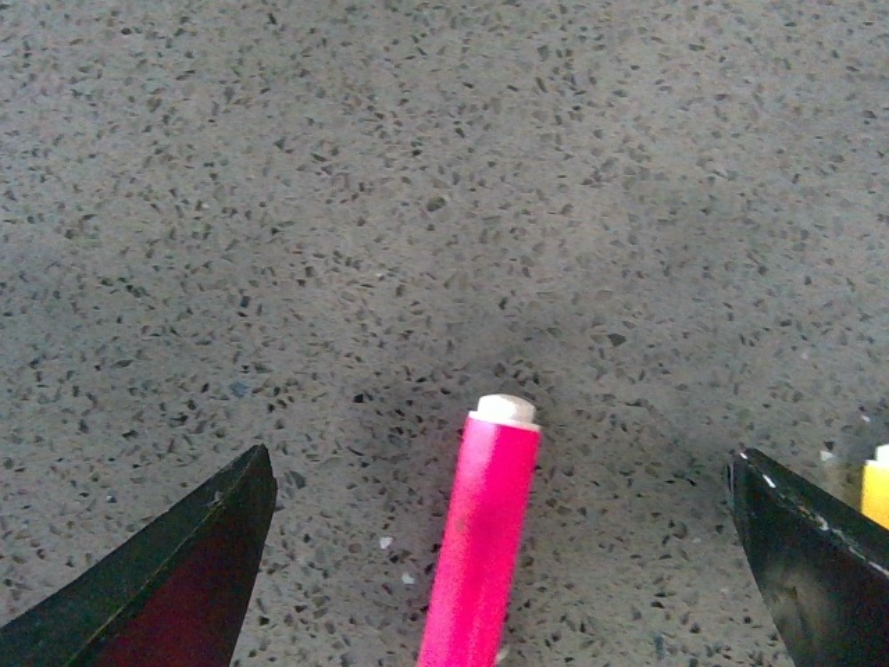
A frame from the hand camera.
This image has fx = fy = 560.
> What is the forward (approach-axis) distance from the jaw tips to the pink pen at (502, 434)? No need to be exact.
About 0.01 meters, forward only.
